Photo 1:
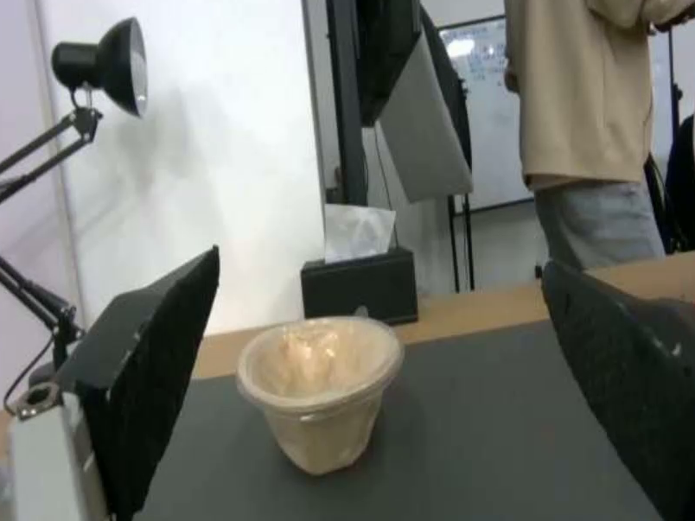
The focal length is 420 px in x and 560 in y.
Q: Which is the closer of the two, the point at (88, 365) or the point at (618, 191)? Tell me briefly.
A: The point at (88, 365) is nearer.
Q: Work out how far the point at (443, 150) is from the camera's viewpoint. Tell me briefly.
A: It's about 195.6cm away.
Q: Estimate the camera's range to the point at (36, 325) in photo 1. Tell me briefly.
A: The camera is 86.8cm from the point at (36, 325) in photo 1.
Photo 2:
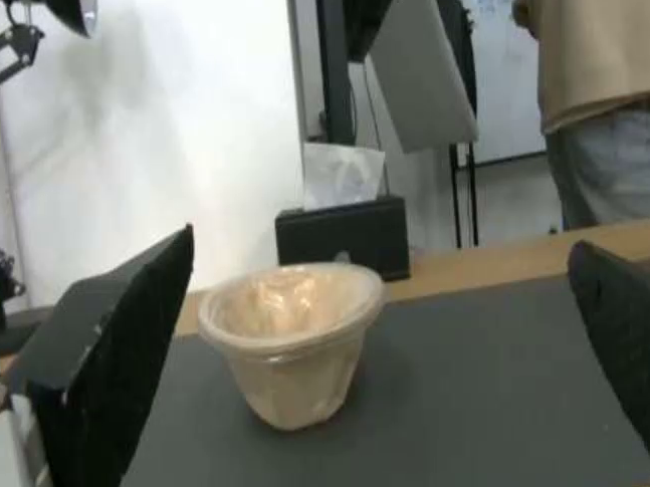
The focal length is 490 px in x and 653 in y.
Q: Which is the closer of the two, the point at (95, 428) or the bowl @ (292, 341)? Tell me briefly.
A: It looks like the point at (95, 428) is nearer.
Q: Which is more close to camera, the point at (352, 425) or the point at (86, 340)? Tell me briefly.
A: The point at (86, 340) is in front.
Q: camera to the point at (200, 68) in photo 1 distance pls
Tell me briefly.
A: Depth: 87.8cm.
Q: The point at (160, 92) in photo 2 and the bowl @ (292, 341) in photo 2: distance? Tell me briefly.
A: I get 69.6cm.
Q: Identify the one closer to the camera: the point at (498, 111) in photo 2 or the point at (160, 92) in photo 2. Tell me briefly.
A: the point at (160, 92) in photo 2
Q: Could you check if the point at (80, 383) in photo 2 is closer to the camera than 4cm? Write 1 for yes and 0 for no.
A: 0
